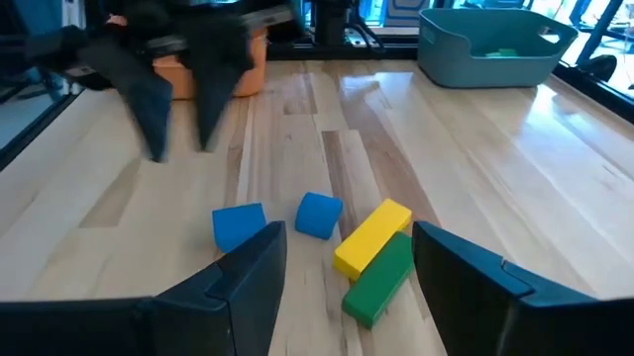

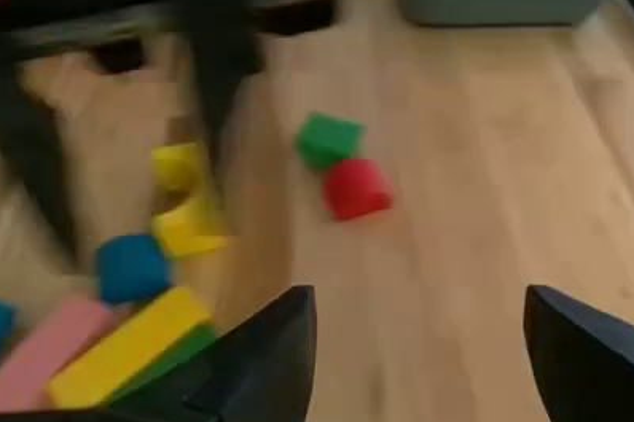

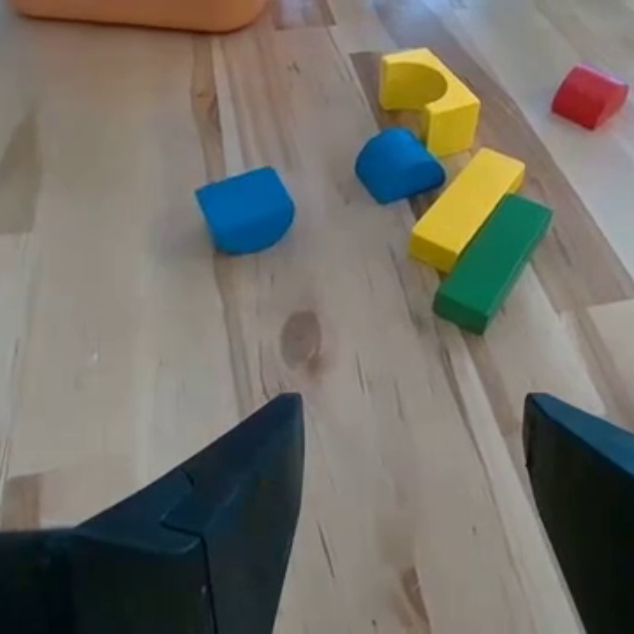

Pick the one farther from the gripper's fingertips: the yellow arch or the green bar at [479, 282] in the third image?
The yellow arch.
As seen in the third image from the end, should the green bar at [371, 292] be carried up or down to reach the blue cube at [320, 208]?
Up.
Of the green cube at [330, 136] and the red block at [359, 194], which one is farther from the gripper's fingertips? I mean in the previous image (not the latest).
The green cube.
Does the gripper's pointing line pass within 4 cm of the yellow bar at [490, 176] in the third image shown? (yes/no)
No.
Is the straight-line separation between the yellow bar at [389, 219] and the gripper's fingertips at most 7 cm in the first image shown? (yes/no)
No.
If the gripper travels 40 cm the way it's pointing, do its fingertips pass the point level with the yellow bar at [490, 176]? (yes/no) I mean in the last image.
Yes.
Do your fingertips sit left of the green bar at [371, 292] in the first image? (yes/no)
Yes.
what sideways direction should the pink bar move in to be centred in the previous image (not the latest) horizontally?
Right.
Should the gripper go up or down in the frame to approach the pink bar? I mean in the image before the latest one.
Down.
